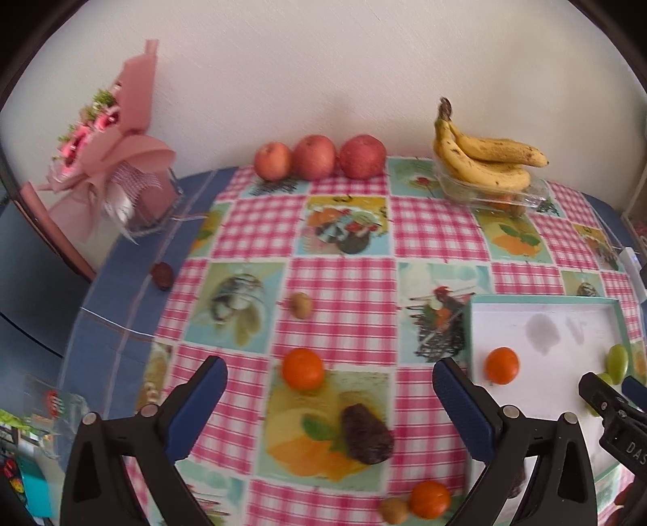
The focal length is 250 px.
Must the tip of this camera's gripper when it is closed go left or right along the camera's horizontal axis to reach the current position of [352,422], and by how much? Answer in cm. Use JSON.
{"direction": "right", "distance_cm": 2.0}

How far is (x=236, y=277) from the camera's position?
29.8 cm

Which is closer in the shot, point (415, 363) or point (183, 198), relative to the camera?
point (415, 363)

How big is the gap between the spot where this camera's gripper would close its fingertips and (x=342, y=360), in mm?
107

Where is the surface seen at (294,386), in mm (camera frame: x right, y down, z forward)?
(-29, 87, 200)

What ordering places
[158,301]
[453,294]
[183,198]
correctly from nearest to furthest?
[453,294]
[158,301]
[183,198]

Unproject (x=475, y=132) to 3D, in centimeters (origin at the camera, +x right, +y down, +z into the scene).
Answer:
(27.2, -28.0, 33.4)

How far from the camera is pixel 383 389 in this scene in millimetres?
209

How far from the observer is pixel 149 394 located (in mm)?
222

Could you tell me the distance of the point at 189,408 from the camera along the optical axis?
0.069 meters

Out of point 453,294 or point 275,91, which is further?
point 275,91

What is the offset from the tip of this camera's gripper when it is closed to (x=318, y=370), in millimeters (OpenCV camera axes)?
(-8, 38, 73)

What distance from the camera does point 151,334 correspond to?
26.8 centimetres

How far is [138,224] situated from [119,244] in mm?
95

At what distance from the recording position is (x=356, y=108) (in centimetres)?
35.1

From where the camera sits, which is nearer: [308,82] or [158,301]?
[158,301]

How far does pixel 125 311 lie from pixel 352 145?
444 mm

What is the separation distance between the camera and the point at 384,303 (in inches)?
10.06

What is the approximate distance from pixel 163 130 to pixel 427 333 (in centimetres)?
63.2

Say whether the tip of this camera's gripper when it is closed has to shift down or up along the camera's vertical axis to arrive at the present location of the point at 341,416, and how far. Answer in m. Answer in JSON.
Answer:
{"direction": "down", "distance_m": 0.082}

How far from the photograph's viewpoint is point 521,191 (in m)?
0.265

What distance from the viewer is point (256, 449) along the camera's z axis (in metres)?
0.188

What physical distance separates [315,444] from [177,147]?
2.008 ft

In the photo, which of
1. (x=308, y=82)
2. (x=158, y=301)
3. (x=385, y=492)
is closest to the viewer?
(x=385, y=492)

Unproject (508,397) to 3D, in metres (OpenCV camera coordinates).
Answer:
(0.178, 0.110, 0.178)

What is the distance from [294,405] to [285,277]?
0.475 ft

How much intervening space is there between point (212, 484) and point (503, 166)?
0.551 metres
